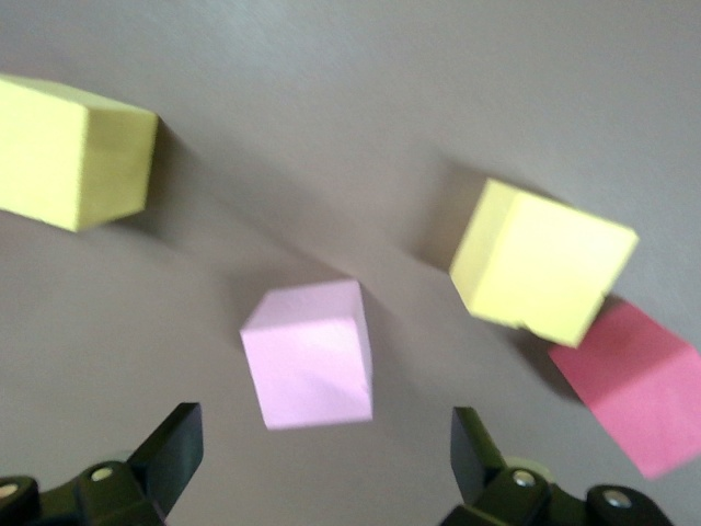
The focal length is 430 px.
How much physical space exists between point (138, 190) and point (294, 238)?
0.321 ft

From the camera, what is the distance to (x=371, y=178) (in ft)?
0.83

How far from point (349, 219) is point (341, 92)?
7.3 cm

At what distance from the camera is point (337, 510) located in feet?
1.08

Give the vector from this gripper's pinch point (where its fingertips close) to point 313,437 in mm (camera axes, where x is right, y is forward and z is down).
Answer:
(-19, 146, 62)

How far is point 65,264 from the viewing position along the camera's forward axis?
280mm

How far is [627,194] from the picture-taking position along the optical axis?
247mm

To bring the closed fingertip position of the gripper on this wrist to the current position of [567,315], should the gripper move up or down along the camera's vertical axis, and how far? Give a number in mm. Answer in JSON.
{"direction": "up", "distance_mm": 39}

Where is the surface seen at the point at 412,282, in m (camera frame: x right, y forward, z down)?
(0.037, 0.270, 0.009)

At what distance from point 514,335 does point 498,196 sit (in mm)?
107

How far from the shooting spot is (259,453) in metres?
0.32

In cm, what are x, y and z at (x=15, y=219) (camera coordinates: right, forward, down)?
(-21.9, 27.3, -3.1)

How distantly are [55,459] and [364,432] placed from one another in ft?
0.80

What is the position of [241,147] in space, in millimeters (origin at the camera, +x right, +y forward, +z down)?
(-67, 251, -71)

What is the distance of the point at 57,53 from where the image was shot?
0.24m

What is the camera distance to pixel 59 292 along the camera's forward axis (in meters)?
0.29

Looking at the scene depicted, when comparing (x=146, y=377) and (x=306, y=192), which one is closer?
(x=306, y=192)

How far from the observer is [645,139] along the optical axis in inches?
9.33

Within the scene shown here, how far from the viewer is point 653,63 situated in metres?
0.23

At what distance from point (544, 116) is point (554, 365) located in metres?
0.16

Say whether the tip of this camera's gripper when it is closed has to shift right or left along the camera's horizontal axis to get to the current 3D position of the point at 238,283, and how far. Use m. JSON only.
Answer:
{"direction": "left", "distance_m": 0.065}

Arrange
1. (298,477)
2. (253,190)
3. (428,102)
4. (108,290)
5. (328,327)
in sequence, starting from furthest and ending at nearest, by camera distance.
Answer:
(298,477), (108,290), (253,190), (428,102), (328,327)

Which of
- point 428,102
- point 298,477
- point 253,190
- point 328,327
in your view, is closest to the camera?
point 328,327

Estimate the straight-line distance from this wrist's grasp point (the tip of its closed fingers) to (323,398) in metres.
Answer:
0.06

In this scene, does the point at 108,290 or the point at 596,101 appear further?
the point at 108,290

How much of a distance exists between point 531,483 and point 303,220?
7.65 inches

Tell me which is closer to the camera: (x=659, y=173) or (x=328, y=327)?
(x=328, y=327)
